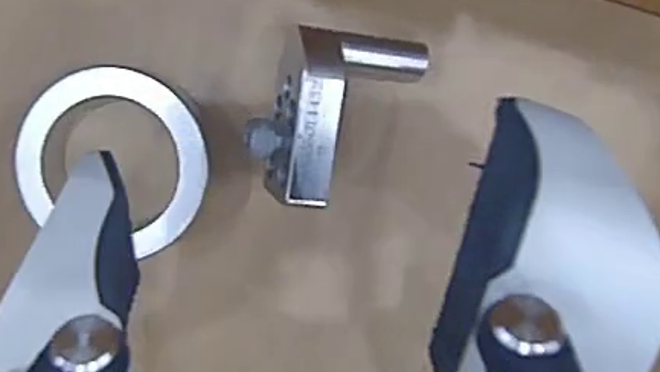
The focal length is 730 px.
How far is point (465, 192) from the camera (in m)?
0.190
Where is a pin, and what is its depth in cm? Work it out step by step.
Location: (319, 99)
Opposite edges: (264, 180), (370, 37)
Apparent span = sqrt((370 - 264)**2 + (180 - 37)**2) = 178 px
Real span ~ 4.4 cm
Distance from the camera = focal length * real span / apparent span = 730 * 4.4 / 178 = 18.0 cm
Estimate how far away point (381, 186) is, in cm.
19.2
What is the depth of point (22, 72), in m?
0.197
